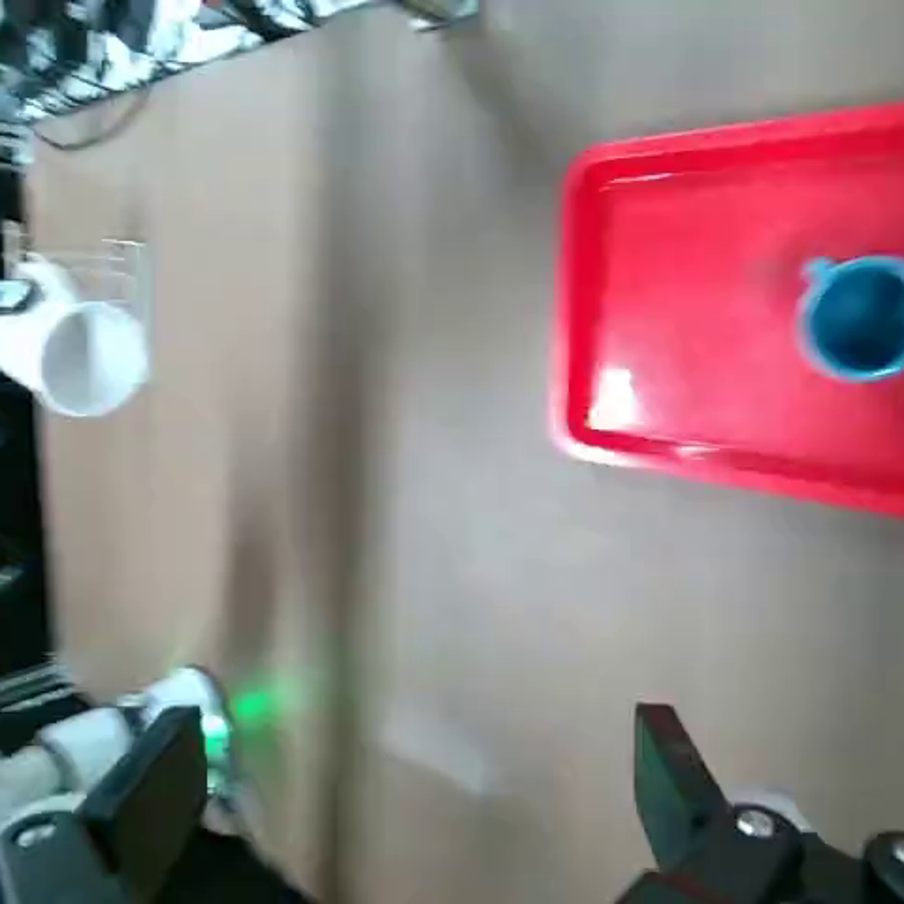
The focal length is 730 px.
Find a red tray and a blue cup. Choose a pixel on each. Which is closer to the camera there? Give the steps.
Red tray: pixel (695, 226), depth ≈ 58.0 cm
Blue cup: pixel (871, 319), depth ≈ 50.2 cm
Depths: 50.2 < 58.0
Closer: blue cup
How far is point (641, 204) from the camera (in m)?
0.609
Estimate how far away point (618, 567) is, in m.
0.665
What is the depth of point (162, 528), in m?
1.245
